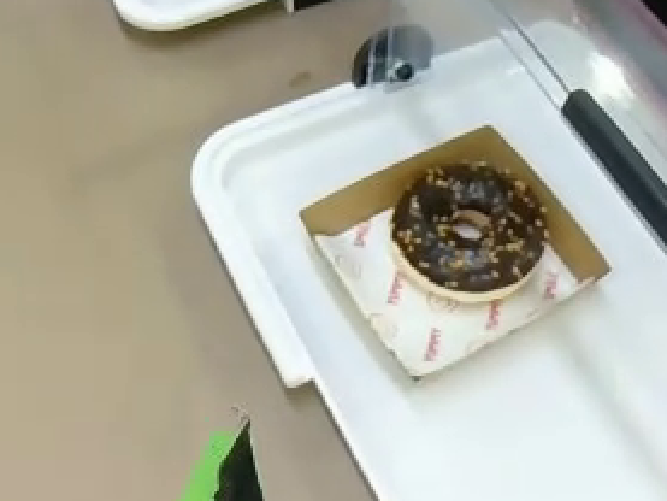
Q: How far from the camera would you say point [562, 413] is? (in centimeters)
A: 47.9 centimeters
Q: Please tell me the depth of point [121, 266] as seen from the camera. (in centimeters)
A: 53.8 centimeters
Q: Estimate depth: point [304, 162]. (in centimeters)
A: 56.3 centimeters
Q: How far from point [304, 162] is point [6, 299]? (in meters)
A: 0.211 meters
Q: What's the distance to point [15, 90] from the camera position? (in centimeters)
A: 61.4 centimeters
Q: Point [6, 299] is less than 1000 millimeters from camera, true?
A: Yes
